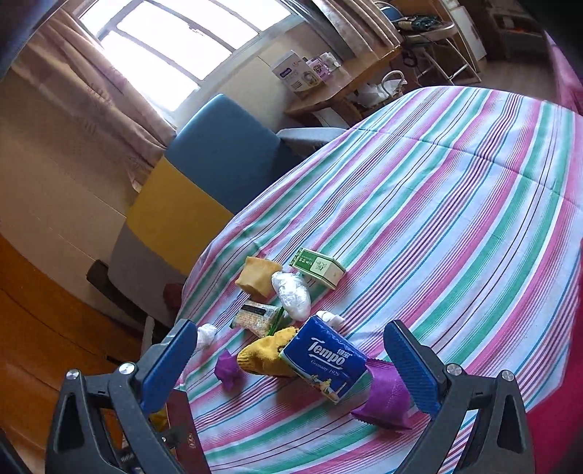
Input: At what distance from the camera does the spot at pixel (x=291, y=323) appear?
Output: ~29.6 centimetres
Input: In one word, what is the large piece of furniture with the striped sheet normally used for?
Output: Sleeping
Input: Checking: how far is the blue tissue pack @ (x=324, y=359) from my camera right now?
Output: ~18.5 centimetres
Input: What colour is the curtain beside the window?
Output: Brownish beige
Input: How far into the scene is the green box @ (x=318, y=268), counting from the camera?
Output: ~27.0 centimetres
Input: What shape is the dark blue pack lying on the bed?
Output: The dark blue pack is roughly rectangular with a boxy form.
